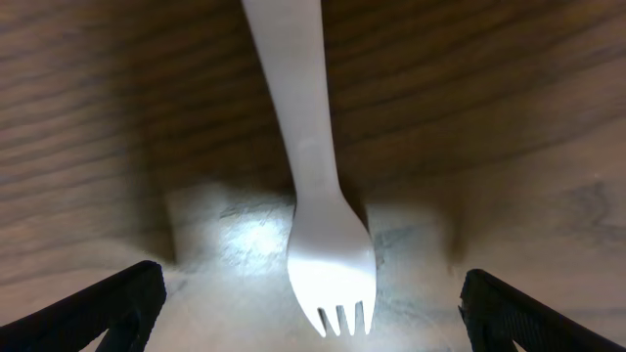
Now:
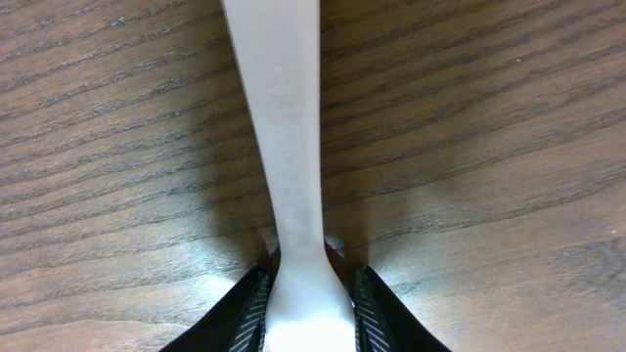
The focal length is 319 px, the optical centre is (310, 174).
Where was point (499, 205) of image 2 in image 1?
[487, 149]
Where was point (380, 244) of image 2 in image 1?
[373, 189]
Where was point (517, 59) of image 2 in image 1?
out of view
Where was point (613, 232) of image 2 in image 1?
[596, 175]
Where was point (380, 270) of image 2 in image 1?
[372, 216]
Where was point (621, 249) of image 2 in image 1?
[603, 194]
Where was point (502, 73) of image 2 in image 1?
[488, 15]
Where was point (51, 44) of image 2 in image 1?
out of view
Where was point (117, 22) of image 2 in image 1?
out of view
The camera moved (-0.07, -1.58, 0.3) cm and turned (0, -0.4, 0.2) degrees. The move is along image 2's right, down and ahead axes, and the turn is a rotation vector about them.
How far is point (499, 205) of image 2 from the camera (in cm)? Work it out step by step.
In image 1: (487, 149)
Lens distortion: small
Corrected for the turn = (487, 149) rotated by (0, 0.4, -0.2) degrees = (490, 148)
Disparity in y = 148 − 205 = -57 px
Pixels from centre = 148 − 174 = -26 px
Depth = (focal length × move down − pixels from centre × move ahead) ÷ disparity = (319 × (-1.58) − (-26) × 0.3) ÷ (-57) = (-504.02 − (-7.8)) ÷ (-57) = -496.22 ÷ (-57) = 8.7 cm
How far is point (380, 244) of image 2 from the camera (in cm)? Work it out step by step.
In image 1: (373, 189)
Lens distortion: small
Corrected for the turn = (373, 189) rotated by (0, 0.4, -0.2) degrees = (375, 189)
Disparity in y = 189 − 244 = -55 px
Pixels from centre = 189 − 174 = 15 px
Depth = (focal length × move down − pixels from centre × move ahead) ÷ disparity = (319 × (-1.58) − 15 × 0.3) ÷ (-55) = (-504.02 − 4.5) ÷ (-55) = -508.52 ÷ (-55) = 9.2 cm
